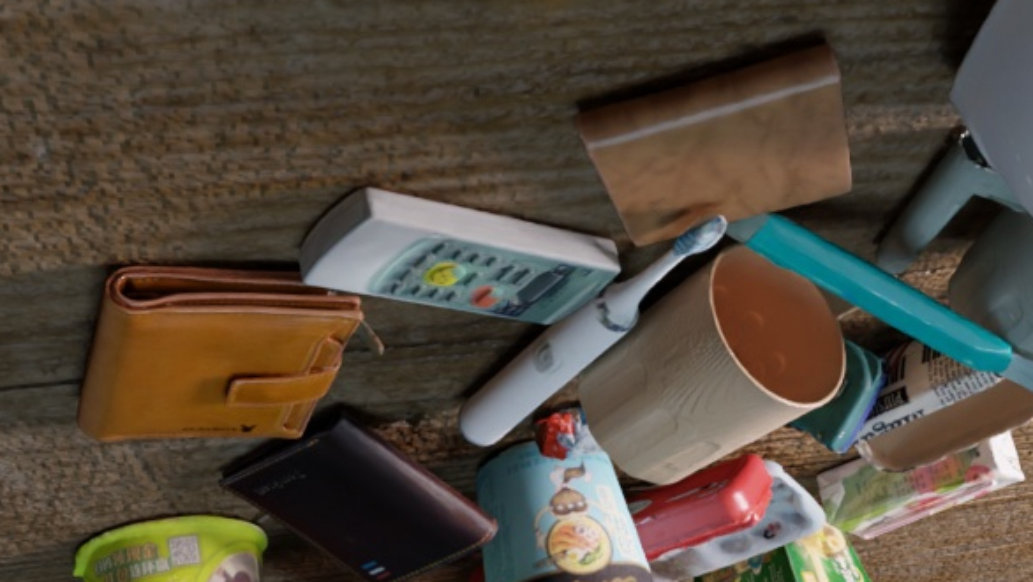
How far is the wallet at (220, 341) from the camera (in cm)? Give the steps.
Endpoints: (88, 351), (341, 361)
Real span ≈ 11.3 cm
Apparent span = sqrt((341 - 88)^2 + (361 - 351)^2) = 253 px
Focal length ≈ 1620 px
Distance = focal length * real span / apparent span = 1620 * 11.3 / 253 = 72.4 cm
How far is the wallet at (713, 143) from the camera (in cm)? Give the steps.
Endpoints: (601, 183), (845, 113)
Real span ≈ 10.3 cm
Apparent span = sqrt((845 - 601)^2 + (183 - 113)^2) = 254 px
Distance = focal length * real span / apparent span = 1620 * 10.3 / 254 = 65.7 cm
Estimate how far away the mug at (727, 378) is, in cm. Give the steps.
Endpoints: (588, 426), (826, 299)
Real span ≈ 13.1 cm
Apparent span = sqrt((826 - 588)^2 + (426 - 299)^2) = 270 px
Distance = focal length * real span / apparent span = 1620 * 13.1 / 270 = 78.6 cm
